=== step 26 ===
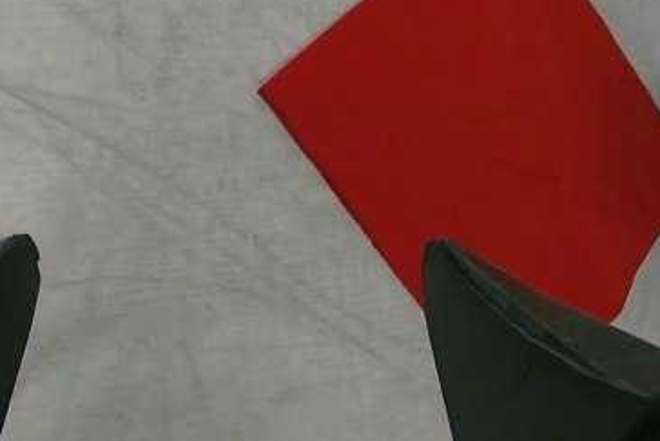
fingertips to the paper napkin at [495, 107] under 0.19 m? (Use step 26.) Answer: no
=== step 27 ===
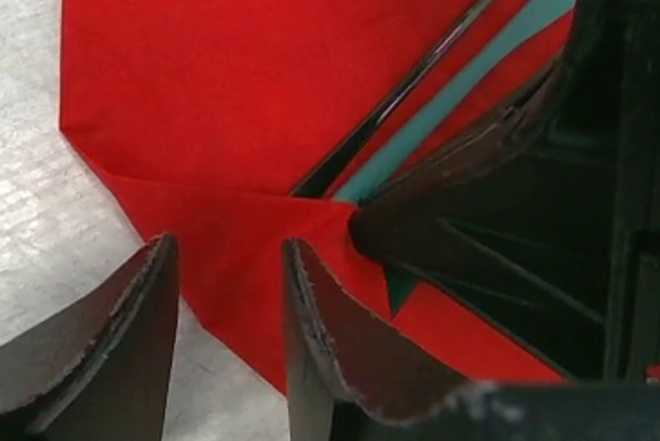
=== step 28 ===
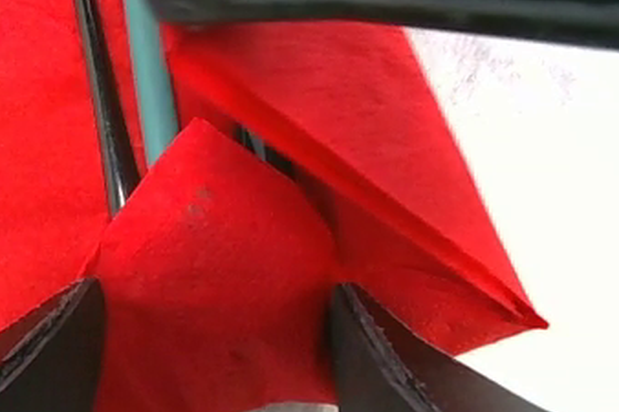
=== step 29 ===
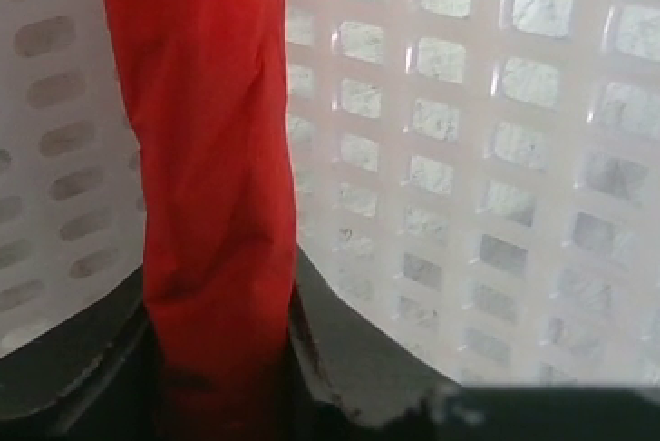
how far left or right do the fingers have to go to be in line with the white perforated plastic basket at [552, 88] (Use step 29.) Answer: 0.046 m to the right
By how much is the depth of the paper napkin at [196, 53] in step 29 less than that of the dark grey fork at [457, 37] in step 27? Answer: 0.156 m
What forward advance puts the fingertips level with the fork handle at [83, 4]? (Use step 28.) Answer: about 0.055 m
